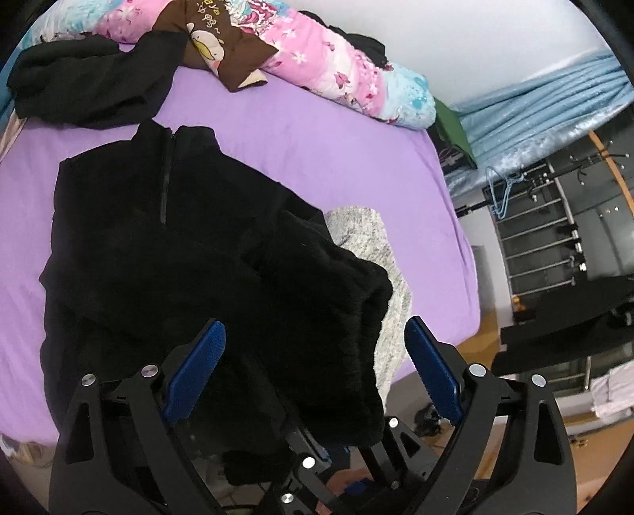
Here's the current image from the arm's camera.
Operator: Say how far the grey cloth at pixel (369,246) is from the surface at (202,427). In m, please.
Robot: 0.488
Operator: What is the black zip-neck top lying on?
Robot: A purple bed
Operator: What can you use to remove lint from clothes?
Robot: A lint roller
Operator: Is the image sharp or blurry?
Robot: Mostly sharp
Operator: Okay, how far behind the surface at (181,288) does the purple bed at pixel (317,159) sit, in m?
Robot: 0.332
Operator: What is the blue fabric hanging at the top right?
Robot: Curtain
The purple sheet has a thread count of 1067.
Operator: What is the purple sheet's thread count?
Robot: 1067
